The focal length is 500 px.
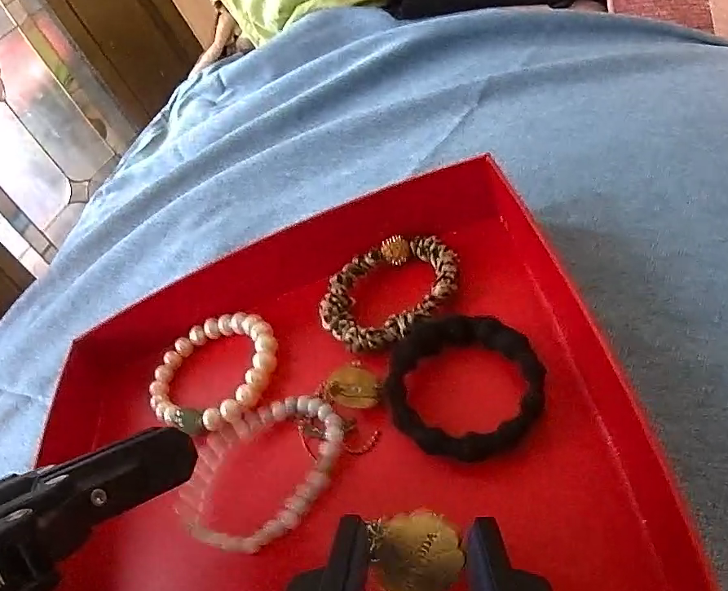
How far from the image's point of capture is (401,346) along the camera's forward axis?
178 millimetres

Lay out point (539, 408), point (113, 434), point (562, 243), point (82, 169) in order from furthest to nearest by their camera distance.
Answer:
point (82, 169) > point (113, 434) > point (562, 243) > point (539, 408)

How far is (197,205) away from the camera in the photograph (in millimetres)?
351

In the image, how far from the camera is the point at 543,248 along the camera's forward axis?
157mm

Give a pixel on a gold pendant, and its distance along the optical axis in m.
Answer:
[422, 559], 0.108 m

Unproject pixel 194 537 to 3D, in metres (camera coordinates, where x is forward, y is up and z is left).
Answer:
(0.165, -0.087, 0.066)

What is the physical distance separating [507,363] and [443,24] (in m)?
0.35

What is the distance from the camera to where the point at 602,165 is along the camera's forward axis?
0.761ft

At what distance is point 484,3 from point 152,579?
0.56 meters

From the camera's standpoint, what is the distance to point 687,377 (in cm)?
13.8

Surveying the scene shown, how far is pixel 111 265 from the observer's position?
1.159 ft

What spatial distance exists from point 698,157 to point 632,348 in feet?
0.44

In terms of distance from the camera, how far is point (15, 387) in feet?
1.06

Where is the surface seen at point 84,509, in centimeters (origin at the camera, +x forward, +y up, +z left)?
(11.0, -5.2, 7.7)

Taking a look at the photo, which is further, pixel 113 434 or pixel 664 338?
pixel 113 434

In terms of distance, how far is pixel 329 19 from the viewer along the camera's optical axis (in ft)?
1.64

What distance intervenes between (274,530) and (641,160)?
0.24m

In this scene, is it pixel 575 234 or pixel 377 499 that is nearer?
pixel 377 499
